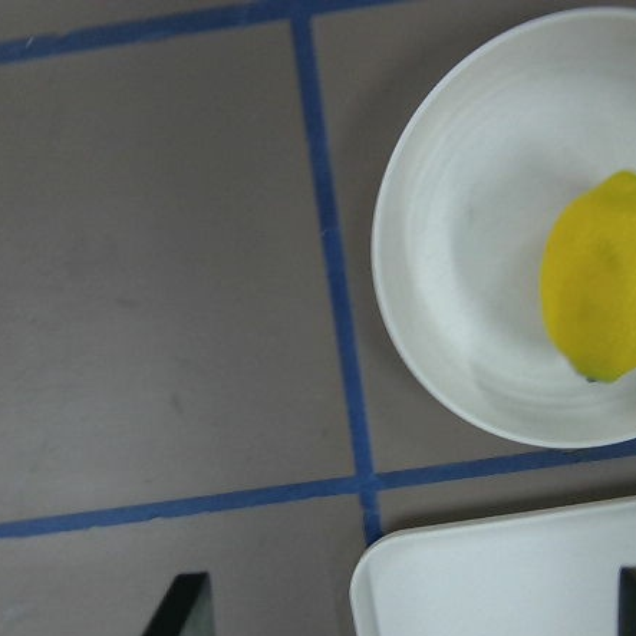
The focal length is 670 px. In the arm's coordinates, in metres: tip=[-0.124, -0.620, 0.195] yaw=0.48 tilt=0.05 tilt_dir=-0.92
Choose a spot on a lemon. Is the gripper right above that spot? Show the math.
Lemon: pixel (622, 254)
Where the gripper would land: (384, 398)
Offset right in the picture ≈ 0.100 m
Offset up in the picture ≈ 0.074 m
Picture right, in the arm's axes = (cos(yaw), sin(yaw)) = (cos(0.48), sin(0.48)) = (0.887, 0.462)
Picture up, in the arm's axes = (-sin(yaw), cos(yaw)) = (-0.462, 0.887)
Move = offset right · picture right + offset up · picture up = 0.100 · (0.887, 0.462) + 0.074 · (-0.462, 0.887) = (0.055, 0.112) m
Target = tip + move = (-0.124, -0.620) + (0.055, 0.112) = (-0.069, -0.508) m
Length of the move = √(0.055² + 0.112²) = 0.125 m
Lined up (within 0.02 m)? 0.125 ≥ 0.02, so no
